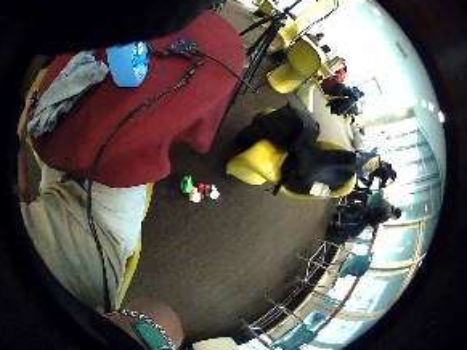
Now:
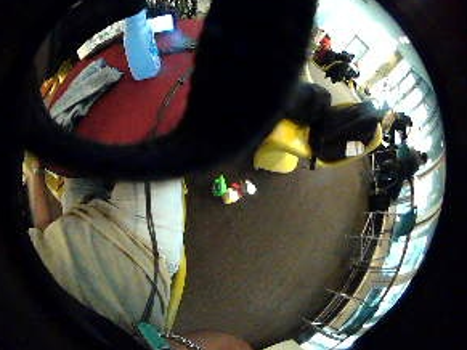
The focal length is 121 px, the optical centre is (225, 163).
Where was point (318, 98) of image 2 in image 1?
[304, 133]
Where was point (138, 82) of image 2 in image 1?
[120, 89]
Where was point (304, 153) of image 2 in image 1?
[272, 178]
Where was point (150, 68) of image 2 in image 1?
[132, 78]
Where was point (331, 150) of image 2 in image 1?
[297, 184]
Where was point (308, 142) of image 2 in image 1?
[281, 168]
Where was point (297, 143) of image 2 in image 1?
[269, 167]
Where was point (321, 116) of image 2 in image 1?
[301, 149]
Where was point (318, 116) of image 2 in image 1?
[298, 148]
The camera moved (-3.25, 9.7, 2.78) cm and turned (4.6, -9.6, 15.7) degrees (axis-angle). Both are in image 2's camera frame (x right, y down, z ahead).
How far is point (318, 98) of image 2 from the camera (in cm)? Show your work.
In image 1: (304, 133)
Lens distortion: too large to triangulate
Estimated depth ≈ 47.7 cm
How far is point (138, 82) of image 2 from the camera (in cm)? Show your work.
In image 1: (120, 89)
Lens distortion: too large to triangulate
Estimated depth ≈ 20.2 cm
